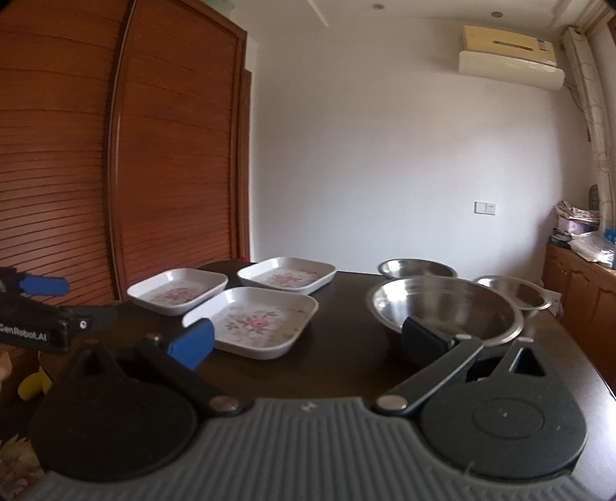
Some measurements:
Question: I'm wondering how far the spot at pixel (374, 249) is from the small bowl near (514, 291).
Answer: 1.78 m

Question: How much more remote from the camera is the spot at pixel (430, 71) than the spot at pixel (345, 395)?
Answer: 1.43 m

Question: From where this photo was taken, how far away is the small bowl near (514, 291)?
Answer: 0.34 m

Question: What's the range from the camera to the spot at pixel (374, 249)?
Answer: 2.11 m

Question: How far does the camera sit from the spot at pixel (113, 91)?
Answer: 0.63 m

Question: Between the spot at pixel (113, 91) and the spot at pixel (430, 71), how far is it?
Answer: 2.00 m

Question: Distance of the spot at pixel (359, 175) from the lens?
Answer: 2.03 m

Question: what depth is the spot at pixel (408, 224) at
Answer: 1.98 m

